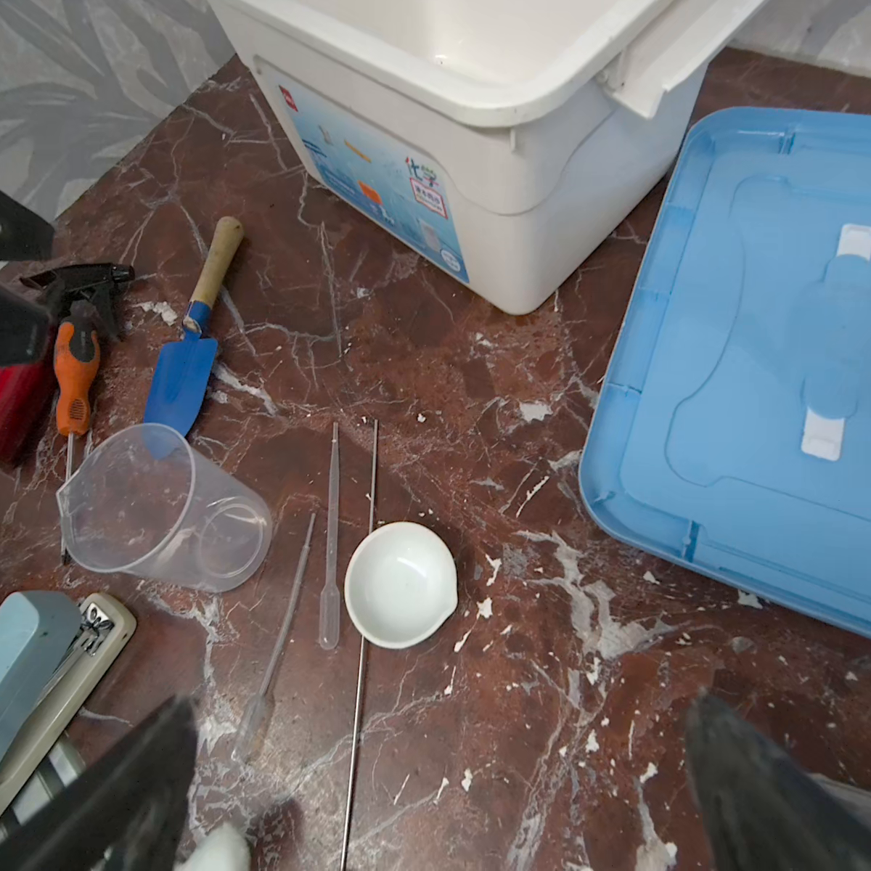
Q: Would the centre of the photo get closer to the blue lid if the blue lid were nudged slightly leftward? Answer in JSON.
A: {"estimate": "yes"}
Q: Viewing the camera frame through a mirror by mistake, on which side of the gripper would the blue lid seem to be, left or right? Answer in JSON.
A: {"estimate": "left"}
